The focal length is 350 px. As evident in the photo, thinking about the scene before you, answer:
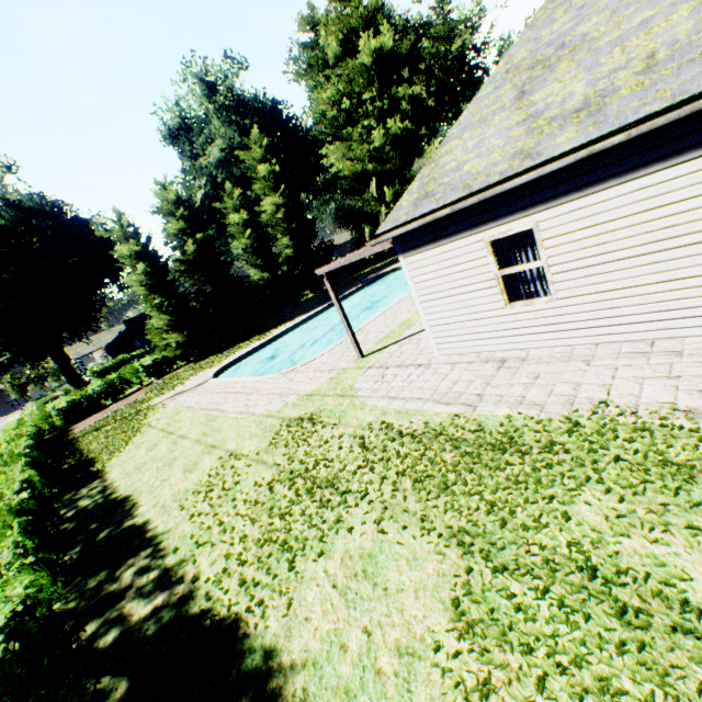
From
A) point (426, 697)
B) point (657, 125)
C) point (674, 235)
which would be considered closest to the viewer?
point (426, 697)

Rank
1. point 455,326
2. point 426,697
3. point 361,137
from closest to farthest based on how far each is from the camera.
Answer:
1. point 426,697
2. point 455,326
3. point 361,137

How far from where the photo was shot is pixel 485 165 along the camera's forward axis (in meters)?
6.56

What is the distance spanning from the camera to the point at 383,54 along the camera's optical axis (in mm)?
28547

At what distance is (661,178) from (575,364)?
9.99ft

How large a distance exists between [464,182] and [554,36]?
3.10 metres

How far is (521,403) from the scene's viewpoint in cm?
594

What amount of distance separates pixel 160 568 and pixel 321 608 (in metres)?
3.46

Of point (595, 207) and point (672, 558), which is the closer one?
point (672, 558)

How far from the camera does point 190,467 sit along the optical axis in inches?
362

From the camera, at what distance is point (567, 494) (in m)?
4.00

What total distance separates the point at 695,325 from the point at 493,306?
10.5 feet

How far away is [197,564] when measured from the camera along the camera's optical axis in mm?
5461

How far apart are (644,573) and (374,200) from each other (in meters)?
33.8

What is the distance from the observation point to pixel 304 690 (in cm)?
329

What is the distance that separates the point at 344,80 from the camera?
30.0 metres

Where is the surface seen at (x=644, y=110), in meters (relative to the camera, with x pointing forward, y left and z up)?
(4.72, -3.95, 3.24)

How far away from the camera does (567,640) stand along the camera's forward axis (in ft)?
9.24

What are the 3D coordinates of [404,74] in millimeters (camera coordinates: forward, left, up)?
(28375, -4301, 22390)

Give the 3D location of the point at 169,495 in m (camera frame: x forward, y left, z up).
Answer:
(8.22, 4.25, -3.38)

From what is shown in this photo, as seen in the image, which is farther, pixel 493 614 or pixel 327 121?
pixel 327 121

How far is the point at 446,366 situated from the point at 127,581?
7422 millimetres

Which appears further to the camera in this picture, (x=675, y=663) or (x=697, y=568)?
(x=697, y=568)
